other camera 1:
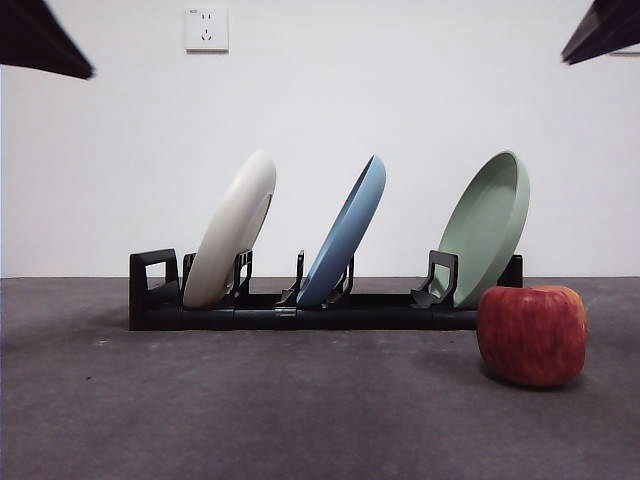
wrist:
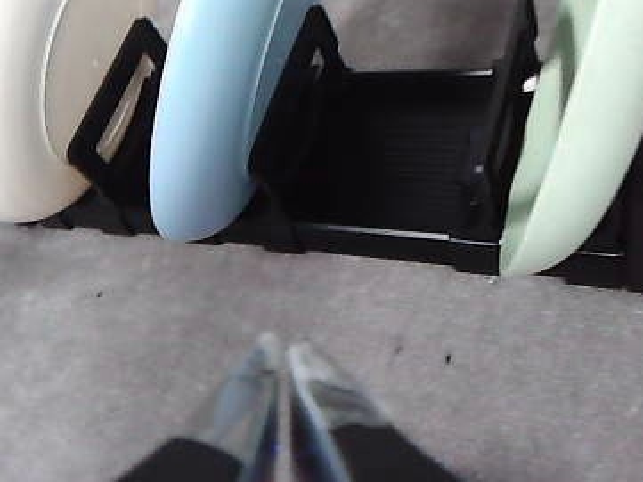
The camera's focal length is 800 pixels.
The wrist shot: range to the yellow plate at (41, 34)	37.2 cm
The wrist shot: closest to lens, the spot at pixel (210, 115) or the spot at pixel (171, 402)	The spot at pixel (210, 115)
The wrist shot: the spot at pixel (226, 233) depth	44.4 cm
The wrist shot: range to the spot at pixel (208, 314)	43.7 cm
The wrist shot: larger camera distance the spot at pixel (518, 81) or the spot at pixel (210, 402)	The spot at pixel (518, 81)
